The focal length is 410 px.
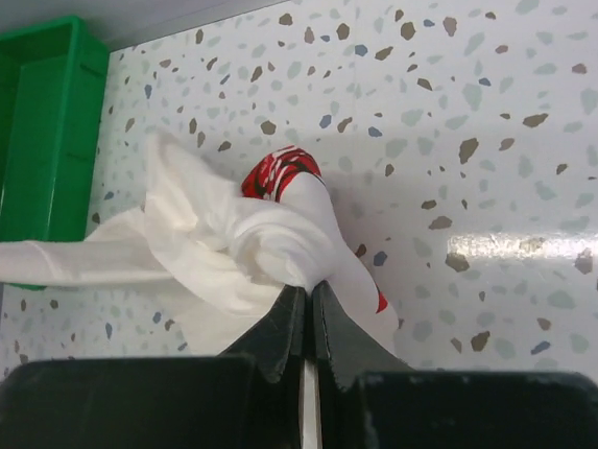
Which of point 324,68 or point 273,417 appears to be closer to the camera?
point 273,417

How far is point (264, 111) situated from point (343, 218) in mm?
162

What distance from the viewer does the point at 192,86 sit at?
0.532 meters

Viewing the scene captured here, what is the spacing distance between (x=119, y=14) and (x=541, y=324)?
633 mm

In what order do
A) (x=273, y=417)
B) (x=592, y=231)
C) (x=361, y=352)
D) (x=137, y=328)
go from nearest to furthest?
1. (x=273, y=417)
2. (x=361, y=352)
3. (x=592, y=231)
4. (x=137, y=328)

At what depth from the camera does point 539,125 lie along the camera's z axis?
34.4cm

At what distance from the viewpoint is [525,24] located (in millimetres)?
359

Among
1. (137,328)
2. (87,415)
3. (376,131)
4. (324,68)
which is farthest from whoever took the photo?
(137,328)

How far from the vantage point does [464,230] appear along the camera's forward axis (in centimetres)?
36.1

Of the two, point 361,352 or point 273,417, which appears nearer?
point 273,417

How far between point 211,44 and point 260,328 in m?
0.507

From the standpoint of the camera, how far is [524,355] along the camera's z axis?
327 mm

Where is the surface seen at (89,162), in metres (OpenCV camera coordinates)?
(-0.296, -0.088, 0.590)

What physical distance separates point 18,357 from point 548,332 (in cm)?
71.8

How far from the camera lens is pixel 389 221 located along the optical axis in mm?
394

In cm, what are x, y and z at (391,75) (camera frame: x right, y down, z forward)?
(9.3, -14.8, 41.1)

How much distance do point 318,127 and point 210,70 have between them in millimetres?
178

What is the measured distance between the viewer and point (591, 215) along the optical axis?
31.9 centimetres

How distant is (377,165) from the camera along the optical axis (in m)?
0.406

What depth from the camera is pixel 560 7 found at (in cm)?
34.8

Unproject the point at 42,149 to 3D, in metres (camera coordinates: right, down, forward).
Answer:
(-0.405, -0.118, 0.661)

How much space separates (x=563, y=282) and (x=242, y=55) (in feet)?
1.365

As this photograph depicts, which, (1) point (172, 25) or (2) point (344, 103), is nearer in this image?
(2) point (344, 103)
